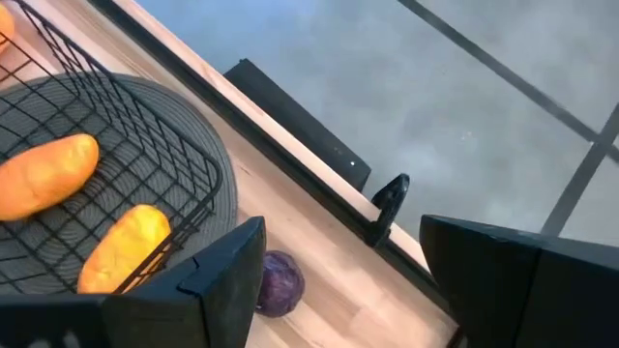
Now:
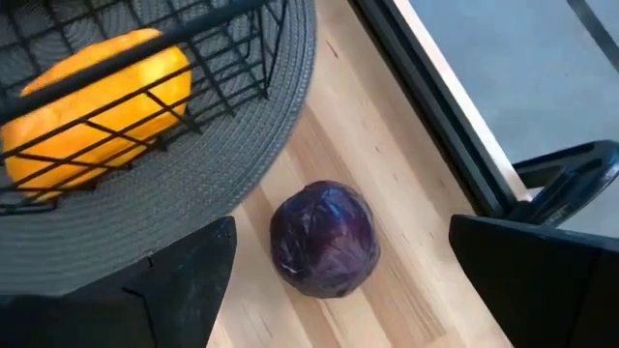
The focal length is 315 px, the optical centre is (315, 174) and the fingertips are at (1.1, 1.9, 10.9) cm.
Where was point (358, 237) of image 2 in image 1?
[285, 276]
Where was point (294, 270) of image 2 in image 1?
[260, 306]
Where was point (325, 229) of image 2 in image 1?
[267, 279]
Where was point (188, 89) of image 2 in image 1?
[171, 231]
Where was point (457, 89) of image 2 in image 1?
[320, 169]
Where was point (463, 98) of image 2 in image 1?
[325, 171]
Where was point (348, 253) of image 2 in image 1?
[282, 287]
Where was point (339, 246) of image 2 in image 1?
[277, 285]
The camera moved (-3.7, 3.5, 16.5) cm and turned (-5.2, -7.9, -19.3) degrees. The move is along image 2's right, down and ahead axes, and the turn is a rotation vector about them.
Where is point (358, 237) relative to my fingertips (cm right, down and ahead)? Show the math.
In image 1: (285, 276)
Lens distortion: small
With the camera's turn undone = (285, 276) rotated by (5.2, 7.9, 19.3) degrees = (302, 237)
Parallax in x = 302 - 358 = -56 px
Pixels from centre = 302 - 315 = -13 px
Depth = (focal length * move right - pixels from centre * move ahead) / parallax = (315 * (-3.7) - (-13) * 16.5) / (-56) = (-1165.5 - (-214.5)) / (-56) = -951 / (-56) = 17.0 cm
Right of the camera = (x - centre x) * depth / focal length = (358 - 315) * 17.0 / 315 = 2.3 cm
Down from the camera = (y - centre y) * depth / focal length = (237 - 174) * 17.0 / 315 = 3.4 cm
From the fingertips = (right, down, depth) - fingertips = (2.3, 3.4, 17.0) - (1.1, 1.9, 10.9) = (1.2, 1.5, 6.1) cm
Is that point where the fingertips would close? no
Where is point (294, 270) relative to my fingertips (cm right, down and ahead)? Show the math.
In image 1: (260, 306)
Lens distortion: small, but the point shifts too little to triangulate reliably
Depth by eye: about 16.6 cm
Right of the camera = (x - centre x) * depth / focal length = (294 - 315) * 16.6 / 315 = -1.1 cm
Down from the camera = (y - centre y) * depth / focal length = (270 - 174) * 16.6 / 315 = 5.1 cm
From the fingertips = (right, down, depth) - fingertips = (-1.1, 5.1, 16.6) - (1.1, 1.9, 10.9) = (-2.2, 3.2, 5.7) cm
Is that point where the fingertips would close? no
